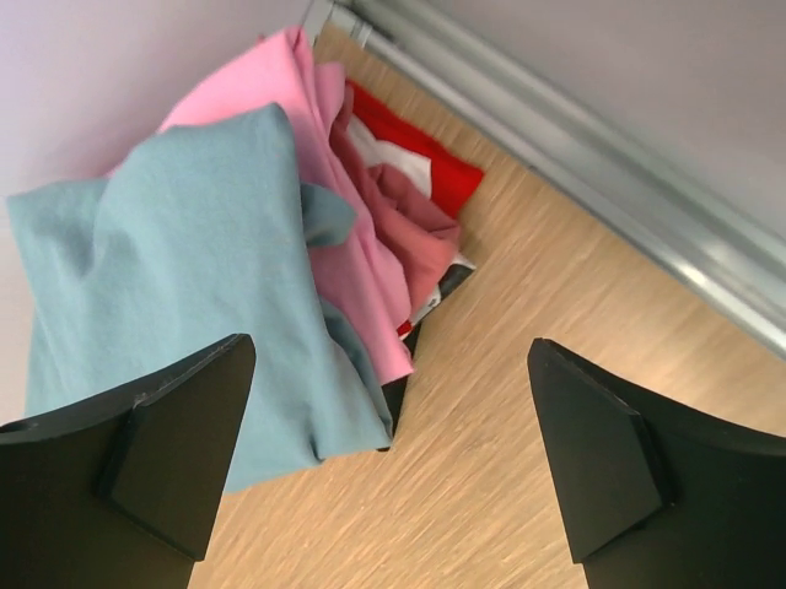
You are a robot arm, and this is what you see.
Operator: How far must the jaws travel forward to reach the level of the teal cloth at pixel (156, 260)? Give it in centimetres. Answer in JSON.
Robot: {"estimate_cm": 9.9}
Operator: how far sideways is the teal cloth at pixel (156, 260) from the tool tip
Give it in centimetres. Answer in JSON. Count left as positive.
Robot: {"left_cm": 12.8}
